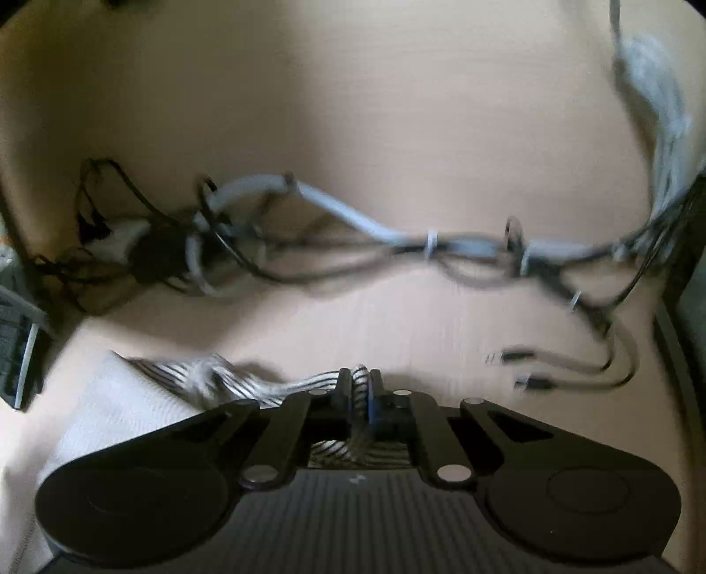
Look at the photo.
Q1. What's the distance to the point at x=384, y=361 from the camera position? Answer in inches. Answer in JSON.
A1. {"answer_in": 8}

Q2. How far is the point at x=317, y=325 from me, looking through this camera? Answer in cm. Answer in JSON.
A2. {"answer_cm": 22}

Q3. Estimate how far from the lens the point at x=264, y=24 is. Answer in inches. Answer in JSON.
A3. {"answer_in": 7}

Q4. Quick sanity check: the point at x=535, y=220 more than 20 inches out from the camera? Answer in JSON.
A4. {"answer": false}

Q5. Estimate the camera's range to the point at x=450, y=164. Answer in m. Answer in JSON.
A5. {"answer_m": 0.23}

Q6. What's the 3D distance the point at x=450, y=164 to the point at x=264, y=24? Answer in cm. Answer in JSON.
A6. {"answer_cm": 18}

